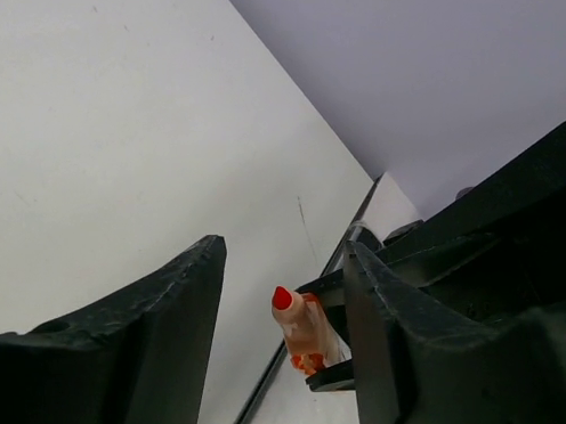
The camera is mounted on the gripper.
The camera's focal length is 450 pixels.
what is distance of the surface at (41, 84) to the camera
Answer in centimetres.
40.0 centimetres
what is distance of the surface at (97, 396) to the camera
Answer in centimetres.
6.2 centimetres
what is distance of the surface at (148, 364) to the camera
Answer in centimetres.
8.2 centimetres
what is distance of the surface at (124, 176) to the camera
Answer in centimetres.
41.6 centimetres
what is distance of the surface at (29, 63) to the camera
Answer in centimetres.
40.2 centimetres
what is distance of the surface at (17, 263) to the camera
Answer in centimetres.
31.7 centimetres
